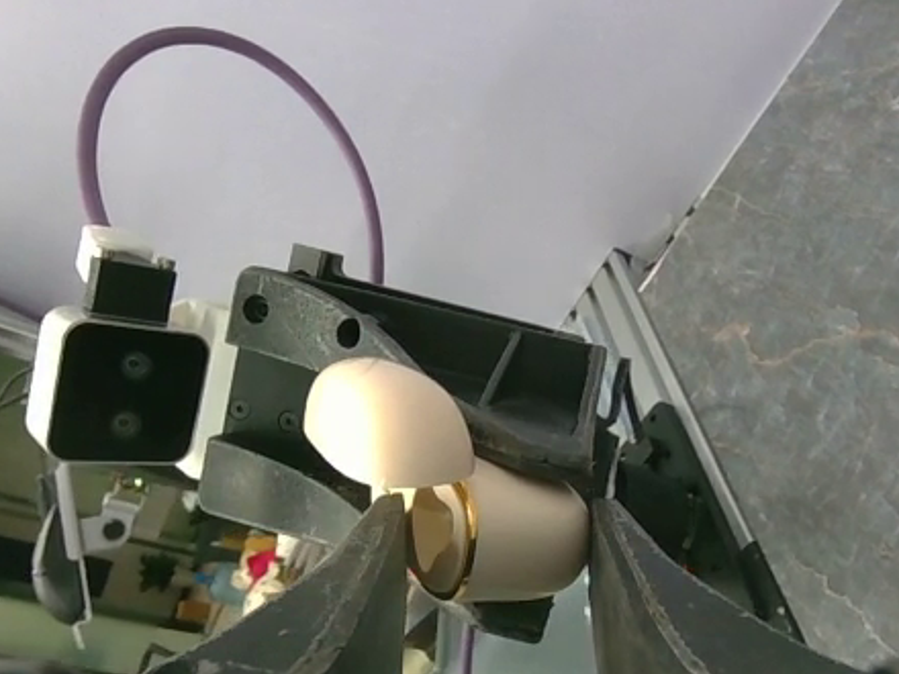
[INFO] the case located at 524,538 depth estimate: 134 mm
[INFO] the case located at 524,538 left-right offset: right: 3 mm
